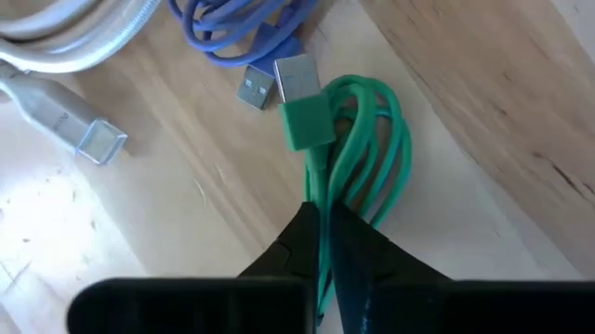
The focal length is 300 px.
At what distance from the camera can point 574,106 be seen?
0.237ft

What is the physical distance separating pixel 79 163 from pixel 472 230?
0.126 meters

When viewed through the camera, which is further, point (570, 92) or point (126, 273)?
point (126, 273)

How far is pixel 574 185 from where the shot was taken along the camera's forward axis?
0.075 meters

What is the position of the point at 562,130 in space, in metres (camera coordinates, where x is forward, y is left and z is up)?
(0.074, -0.065, 0.010)

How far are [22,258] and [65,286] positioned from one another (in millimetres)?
19

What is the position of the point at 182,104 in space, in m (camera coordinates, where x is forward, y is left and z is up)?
(0.092, 0.036, 0.020)

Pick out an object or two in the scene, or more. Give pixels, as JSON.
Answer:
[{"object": "bundled green USB cable", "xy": [358, 152]}]

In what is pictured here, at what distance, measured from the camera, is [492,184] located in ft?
0.258

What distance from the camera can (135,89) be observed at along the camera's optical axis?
0.308 ft

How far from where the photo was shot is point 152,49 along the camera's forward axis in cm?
9.2

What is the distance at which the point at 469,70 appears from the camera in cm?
7.5

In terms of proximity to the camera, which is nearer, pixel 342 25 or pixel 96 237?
pixel 342 25

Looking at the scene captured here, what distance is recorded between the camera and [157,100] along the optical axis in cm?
9.3

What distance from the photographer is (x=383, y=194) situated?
0.089m

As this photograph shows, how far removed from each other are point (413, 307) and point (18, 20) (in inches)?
5.15

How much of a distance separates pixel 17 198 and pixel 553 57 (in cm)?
17.1
